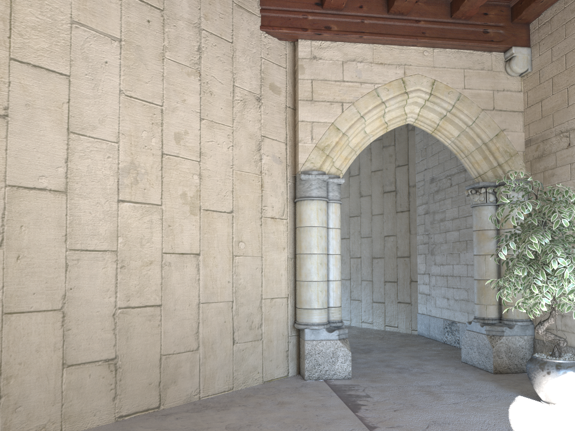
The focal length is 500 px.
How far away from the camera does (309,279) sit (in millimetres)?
4193

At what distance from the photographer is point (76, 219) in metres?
2.89

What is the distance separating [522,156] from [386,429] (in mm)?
3003

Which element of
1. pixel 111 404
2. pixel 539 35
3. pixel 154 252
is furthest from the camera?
pixel 539 35

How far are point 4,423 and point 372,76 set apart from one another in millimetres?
3764

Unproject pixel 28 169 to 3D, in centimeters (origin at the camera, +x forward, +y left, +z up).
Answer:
(270, 140, 37)

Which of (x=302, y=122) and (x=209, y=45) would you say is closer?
(x=209, y=45)

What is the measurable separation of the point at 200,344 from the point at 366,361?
2.05 m

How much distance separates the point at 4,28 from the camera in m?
2.63

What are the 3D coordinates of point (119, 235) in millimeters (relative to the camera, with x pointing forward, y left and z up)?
(3101, 1048, 17)

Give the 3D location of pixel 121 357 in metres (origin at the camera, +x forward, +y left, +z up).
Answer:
(3.08, 1.03, -0.74)

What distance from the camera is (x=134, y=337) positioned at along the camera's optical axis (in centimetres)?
315

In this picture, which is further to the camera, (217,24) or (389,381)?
(389,381)

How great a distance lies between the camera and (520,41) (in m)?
4.52

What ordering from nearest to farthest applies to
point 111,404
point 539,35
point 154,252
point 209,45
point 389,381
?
point 111,404, point 154,252, point 209,45, point 389,381, point 539,35

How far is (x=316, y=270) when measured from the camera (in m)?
4.20

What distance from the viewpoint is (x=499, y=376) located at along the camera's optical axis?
4287 millimetres

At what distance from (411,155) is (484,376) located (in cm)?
378

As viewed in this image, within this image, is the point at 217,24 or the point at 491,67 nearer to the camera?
the point at 217,24

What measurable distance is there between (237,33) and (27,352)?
2786mm

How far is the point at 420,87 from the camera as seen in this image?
4.50 m

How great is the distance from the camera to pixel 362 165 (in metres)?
7.98

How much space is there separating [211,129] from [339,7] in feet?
5.30
